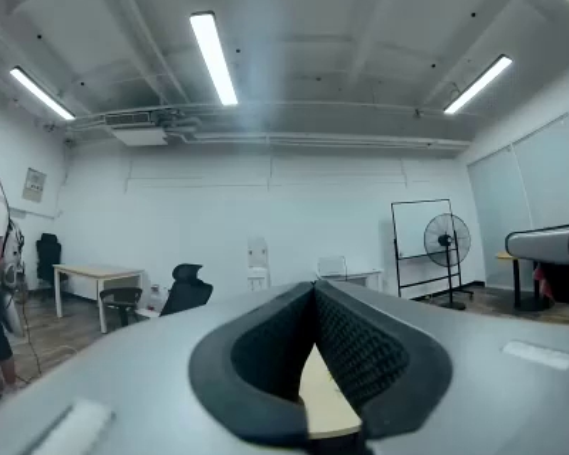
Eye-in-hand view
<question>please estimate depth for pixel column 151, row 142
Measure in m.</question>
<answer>3.204 m.</answer>
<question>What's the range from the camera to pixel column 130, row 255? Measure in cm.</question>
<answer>328.7 cm.</answer>
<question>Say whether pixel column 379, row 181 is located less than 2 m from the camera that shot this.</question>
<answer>No.</answer>
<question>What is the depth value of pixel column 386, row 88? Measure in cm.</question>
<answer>292.0 cm.</answer>
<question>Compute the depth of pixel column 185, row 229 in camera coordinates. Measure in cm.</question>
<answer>333.0 cm.</answer>
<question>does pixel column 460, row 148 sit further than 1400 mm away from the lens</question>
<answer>Yes.</answer>
